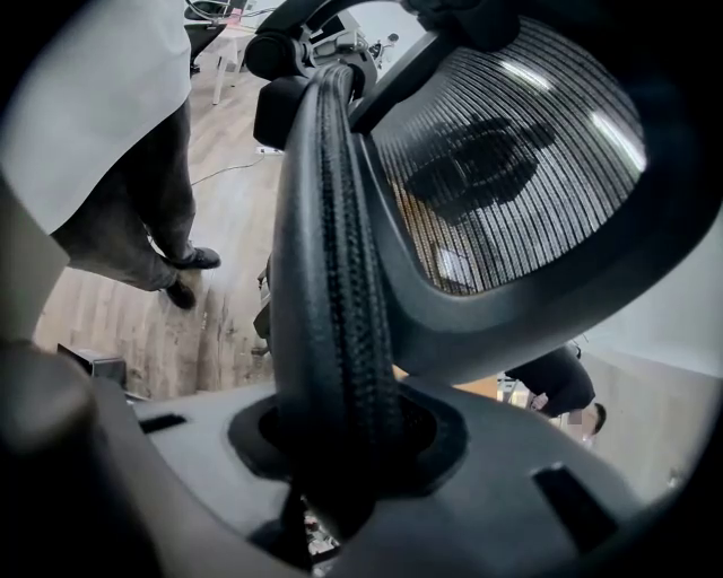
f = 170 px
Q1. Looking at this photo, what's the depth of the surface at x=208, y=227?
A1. 82.0 centimeters

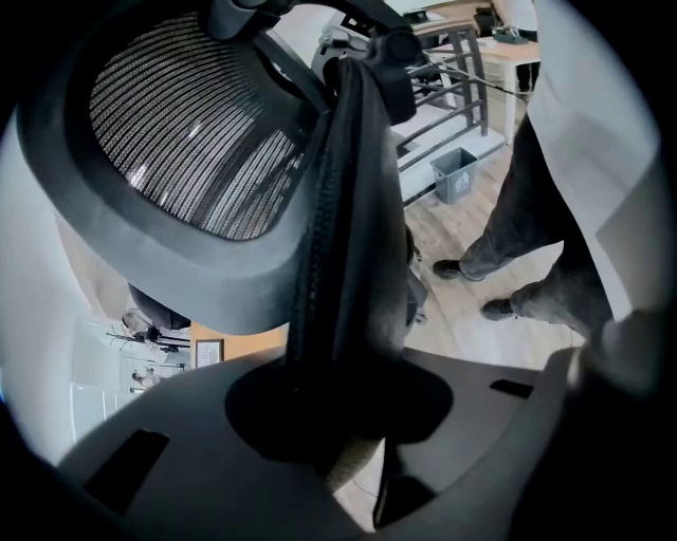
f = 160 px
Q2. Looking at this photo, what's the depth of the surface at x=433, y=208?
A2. 100.9 centimeters

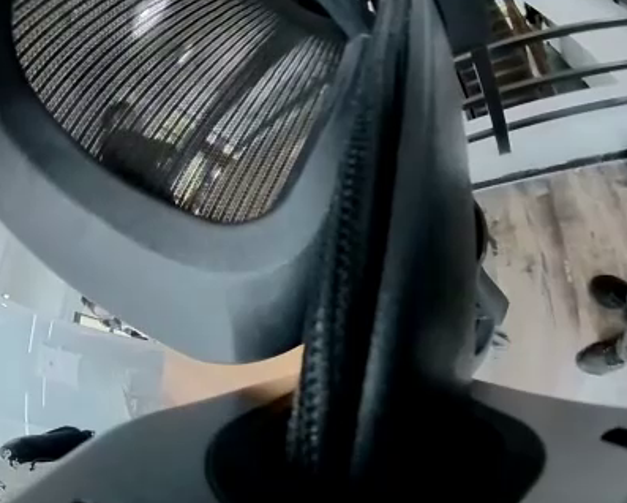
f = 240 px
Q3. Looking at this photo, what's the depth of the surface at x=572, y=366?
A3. 46.5 centimeters

